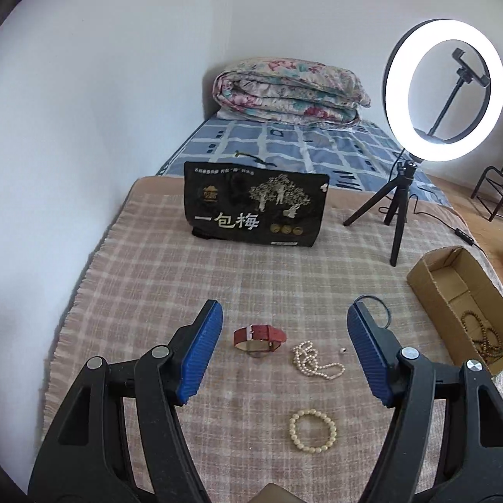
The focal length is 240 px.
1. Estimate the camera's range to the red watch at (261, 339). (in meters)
0.255 m
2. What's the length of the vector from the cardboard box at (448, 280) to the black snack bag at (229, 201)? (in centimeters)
46.7 cm
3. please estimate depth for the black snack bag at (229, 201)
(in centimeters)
38.2 cm
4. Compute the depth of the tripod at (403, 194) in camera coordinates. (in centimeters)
39.6 cm
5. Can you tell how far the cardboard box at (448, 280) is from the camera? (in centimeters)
41.6 cm
